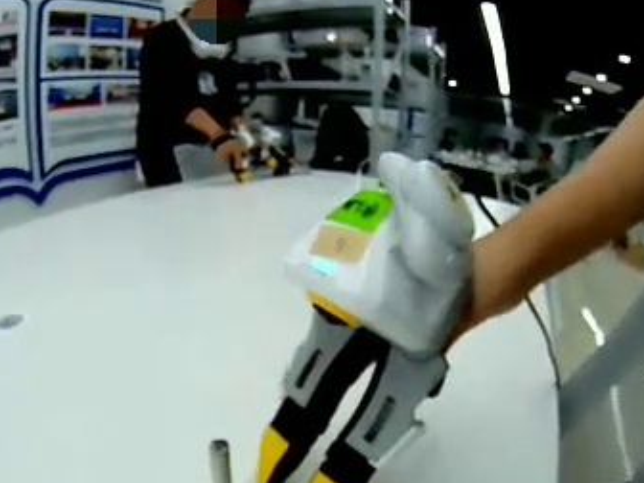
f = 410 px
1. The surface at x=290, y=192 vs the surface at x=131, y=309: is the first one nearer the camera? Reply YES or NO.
NO
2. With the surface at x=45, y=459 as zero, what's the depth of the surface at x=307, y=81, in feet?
~7.2 ft
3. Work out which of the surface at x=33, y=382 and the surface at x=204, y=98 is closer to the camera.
the surface at x=33, y=382
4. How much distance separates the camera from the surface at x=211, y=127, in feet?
~4.6 ft
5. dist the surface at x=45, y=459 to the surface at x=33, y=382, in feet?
~0.4 ft
